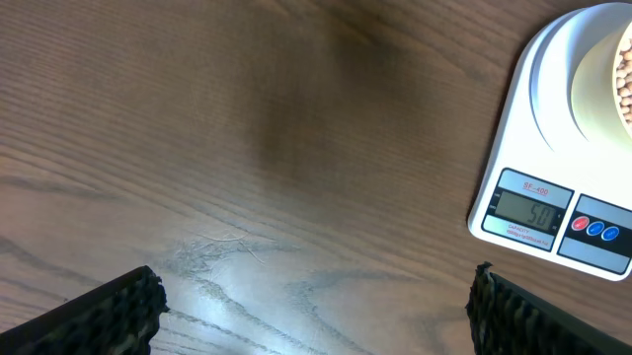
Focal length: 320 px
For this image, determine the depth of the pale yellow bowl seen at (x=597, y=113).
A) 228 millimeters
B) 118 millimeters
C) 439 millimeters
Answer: A)
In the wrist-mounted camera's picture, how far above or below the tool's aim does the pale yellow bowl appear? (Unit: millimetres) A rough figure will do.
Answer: 13 millimeters up
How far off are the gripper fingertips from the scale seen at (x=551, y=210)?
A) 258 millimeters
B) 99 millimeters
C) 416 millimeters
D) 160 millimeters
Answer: A)
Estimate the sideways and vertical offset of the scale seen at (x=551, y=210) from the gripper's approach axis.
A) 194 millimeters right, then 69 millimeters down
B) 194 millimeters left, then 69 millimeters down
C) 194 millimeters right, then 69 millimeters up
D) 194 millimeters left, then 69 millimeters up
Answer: A)
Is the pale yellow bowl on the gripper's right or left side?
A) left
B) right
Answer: B)
